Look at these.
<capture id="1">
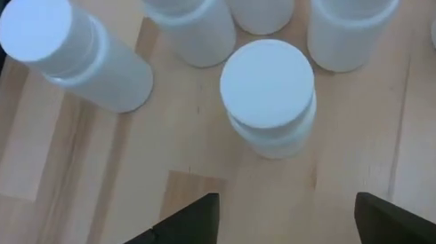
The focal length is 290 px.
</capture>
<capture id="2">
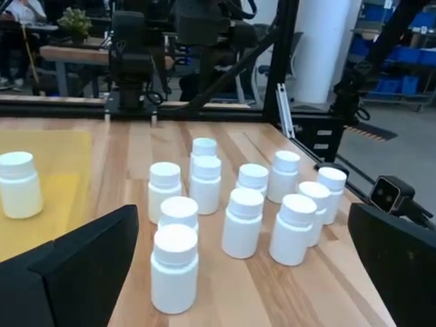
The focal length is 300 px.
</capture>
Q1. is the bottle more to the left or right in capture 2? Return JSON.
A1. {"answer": "left"}

